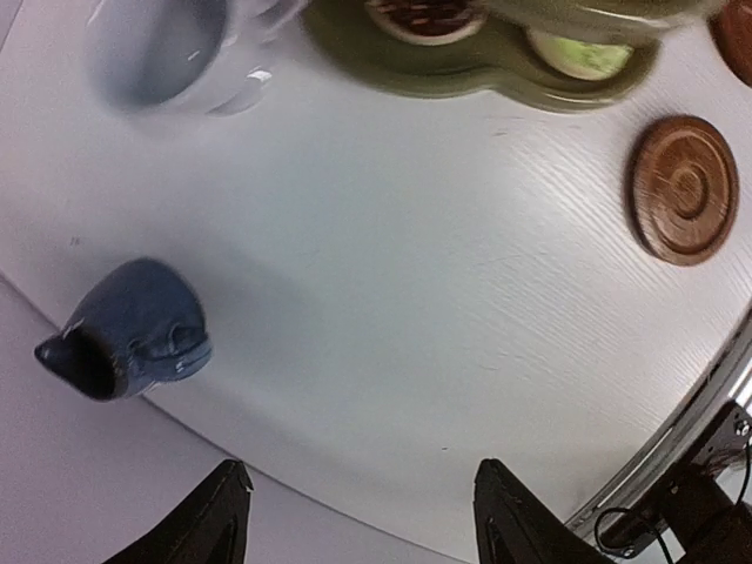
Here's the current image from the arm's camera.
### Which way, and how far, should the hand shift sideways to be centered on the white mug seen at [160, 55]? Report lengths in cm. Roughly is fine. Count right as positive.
-11

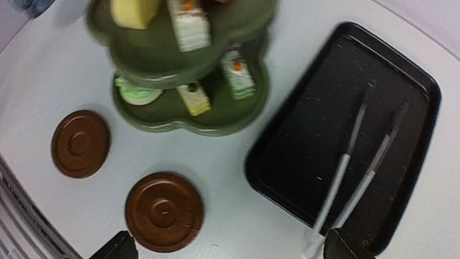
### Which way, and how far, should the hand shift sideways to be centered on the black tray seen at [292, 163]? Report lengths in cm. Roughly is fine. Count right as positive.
9

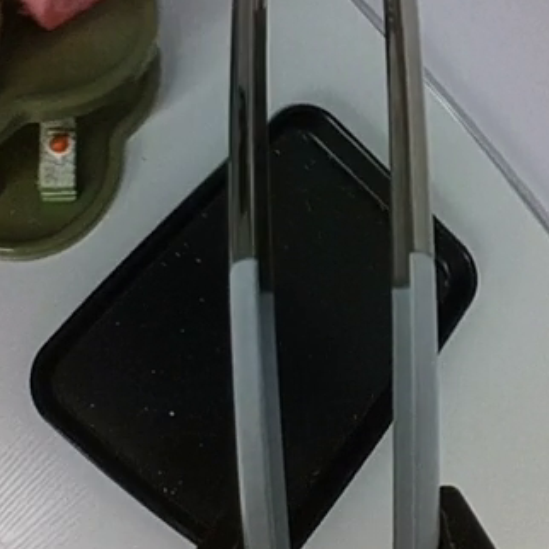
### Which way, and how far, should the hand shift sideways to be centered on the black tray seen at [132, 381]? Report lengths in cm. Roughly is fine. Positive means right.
-16

